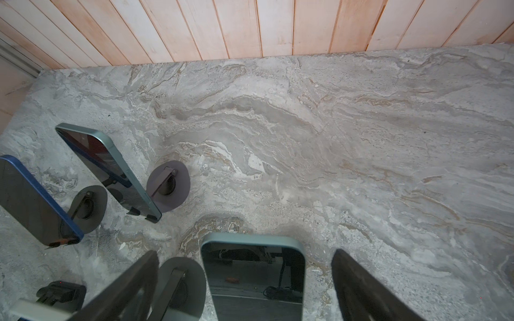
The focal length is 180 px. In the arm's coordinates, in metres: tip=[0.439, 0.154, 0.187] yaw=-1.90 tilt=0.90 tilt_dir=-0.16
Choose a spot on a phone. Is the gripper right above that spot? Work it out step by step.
Phone: pixel (91, 145)
Going straight down, the gripper lands at: (255, 257)
Offset right in the image ~ -0.166 m
Offset up in the image ~ 0.092 m
Image right, in the arm's axes = (cos(yaw), sin(yaw)) = (cos(-1.90), sin(-1.90)) = (-0.323, -0.946)
Image up, in the arm's axes = (-sin(yaw), cos(yaw)) = (0.946, -0.323)
Move = offset right * image right + offset up * image up = -0.166 * (-0.323, -0.946) + 0.092 * (0.946, -0.323) = (0.141, 0.127) m
Goal = tip + move = (0.439, 0.154) + (0.141, 0.127) = (0.580, 0.281) m
Length of the move = sqrt(0.141**2 + 0.127**2) = 0.190 m
Lined up (within 0.02 m)? 0.190 >= 0.02, so no
